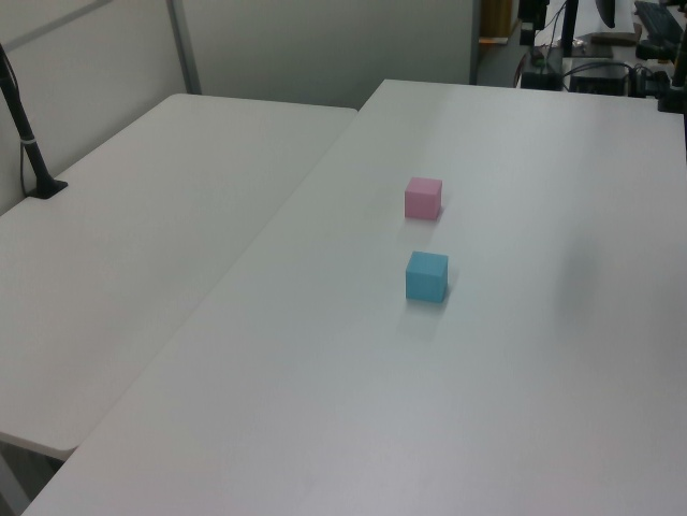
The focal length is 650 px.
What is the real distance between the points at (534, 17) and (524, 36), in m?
0.040
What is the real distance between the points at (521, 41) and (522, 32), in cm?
1.3
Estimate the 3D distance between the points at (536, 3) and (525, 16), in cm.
2.3
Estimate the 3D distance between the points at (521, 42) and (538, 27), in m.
0.099
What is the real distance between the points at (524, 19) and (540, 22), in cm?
11.9
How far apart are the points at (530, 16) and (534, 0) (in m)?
0.023
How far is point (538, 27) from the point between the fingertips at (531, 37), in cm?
4.4
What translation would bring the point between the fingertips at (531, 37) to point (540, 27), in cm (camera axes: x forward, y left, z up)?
2.8, -2.2, 2.6
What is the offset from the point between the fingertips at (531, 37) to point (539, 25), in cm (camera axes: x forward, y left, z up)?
2.7, -2.0, 2.9
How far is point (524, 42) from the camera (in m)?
1.012
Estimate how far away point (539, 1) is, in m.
0.986
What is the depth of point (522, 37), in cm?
100.8
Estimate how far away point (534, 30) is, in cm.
100.2
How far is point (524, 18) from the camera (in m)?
0.978
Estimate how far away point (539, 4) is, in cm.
98.5
